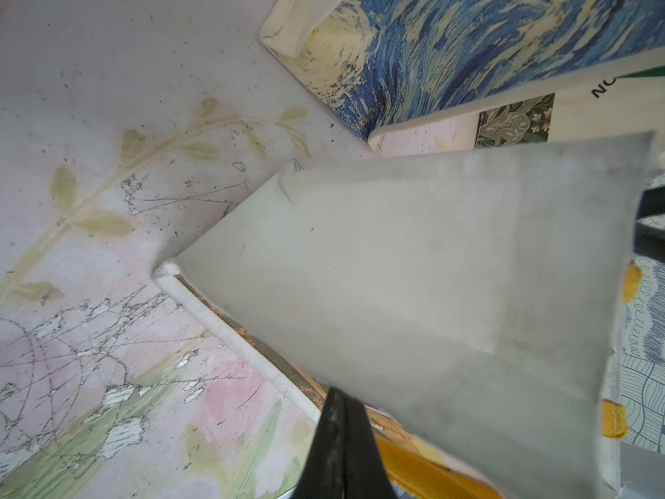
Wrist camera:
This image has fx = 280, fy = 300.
Operator: So how far away from us is the point at <639, 26> in this picture?
a: 13.8 cm
b: 7.2 cm
Robot: a: 13.8 cm
Operator: So how far away from us is the point at <185, 55> in this picture?
a: 28.4 cm
b: 20.0 cm
Robot: b: 20.0 cm
Operator: So how far away from us is the point at <153, 484> in this picture?
a: 6.1 cm
b: 11.9 cm
c: 23.1 cm
Robot: c: 23.1 cm
Operator: So how far away from us is the point at <537, 26> in this picture?
a: 27.8 cm
b: 6.2 cm
c: 10.3 cm
d: 16.9 cm
Robot: d: 16.9 cm
Operator: So how far away from us is the point at <51, 450> in this picture?
a: 32.7 cm
b: 19.1 cm
c: 6.5 cm
d: 11.1 cm
Robot: b: 19.1 cm
